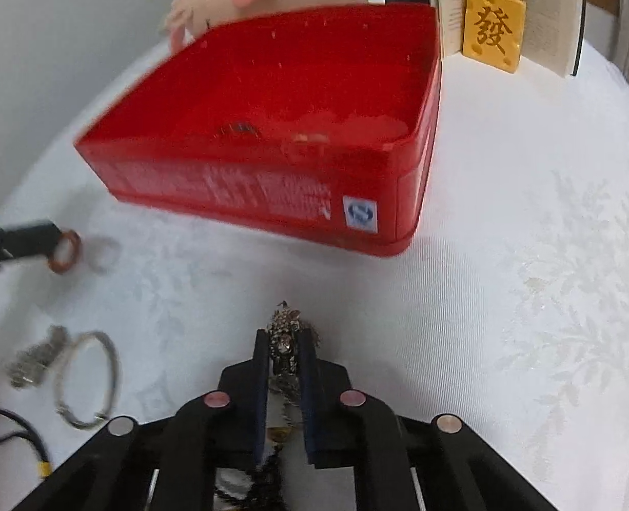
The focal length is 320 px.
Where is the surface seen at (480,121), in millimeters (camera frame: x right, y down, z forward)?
(131, -102, 203)

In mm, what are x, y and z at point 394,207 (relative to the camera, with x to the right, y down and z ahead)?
(33, -20, 126)

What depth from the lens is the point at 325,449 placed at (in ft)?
0.202

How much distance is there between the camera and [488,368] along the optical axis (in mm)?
116

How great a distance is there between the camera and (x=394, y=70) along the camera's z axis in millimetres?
263

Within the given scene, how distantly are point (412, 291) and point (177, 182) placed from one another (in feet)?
0.463

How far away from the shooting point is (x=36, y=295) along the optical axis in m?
0.196

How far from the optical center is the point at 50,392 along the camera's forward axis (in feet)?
0.466

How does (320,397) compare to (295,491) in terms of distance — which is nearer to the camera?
(320,397)

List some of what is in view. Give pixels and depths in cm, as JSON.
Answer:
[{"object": "metallic pendant", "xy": [289, 324], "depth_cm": 12.1}]

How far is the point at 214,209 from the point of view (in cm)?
18.0

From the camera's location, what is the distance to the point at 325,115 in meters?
0.236

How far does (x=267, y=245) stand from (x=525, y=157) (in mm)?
186

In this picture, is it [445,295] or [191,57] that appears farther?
[191,57]

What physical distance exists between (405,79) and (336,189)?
199 mm

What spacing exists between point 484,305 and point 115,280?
0.221 metres

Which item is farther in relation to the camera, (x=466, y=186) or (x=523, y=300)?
(x=466, y=186)

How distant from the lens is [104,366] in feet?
0.485
